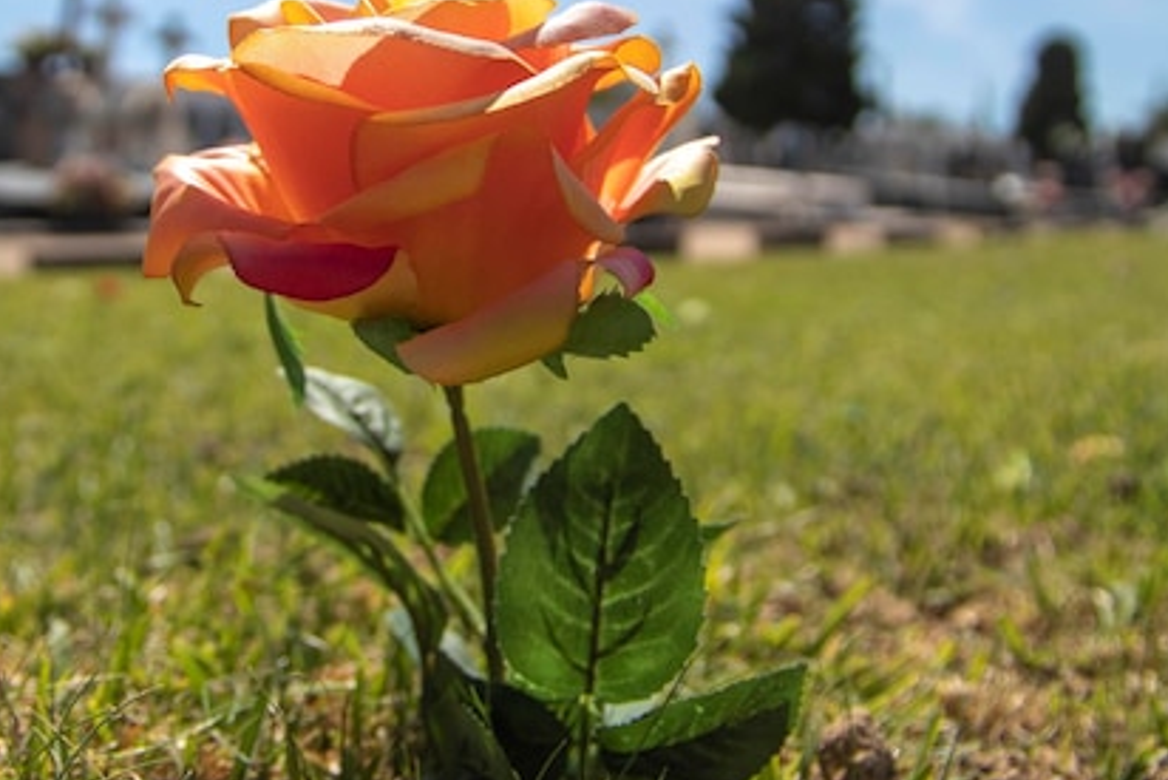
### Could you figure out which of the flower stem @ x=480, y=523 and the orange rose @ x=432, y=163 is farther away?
The flower stem

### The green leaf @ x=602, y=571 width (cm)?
3.9 cm

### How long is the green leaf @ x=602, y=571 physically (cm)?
5.8 cm

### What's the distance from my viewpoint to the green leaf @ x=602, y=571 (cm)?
32.6 cm

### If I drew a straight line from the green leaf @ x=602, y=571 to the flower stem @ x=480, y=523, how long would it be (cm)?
2.8 cm

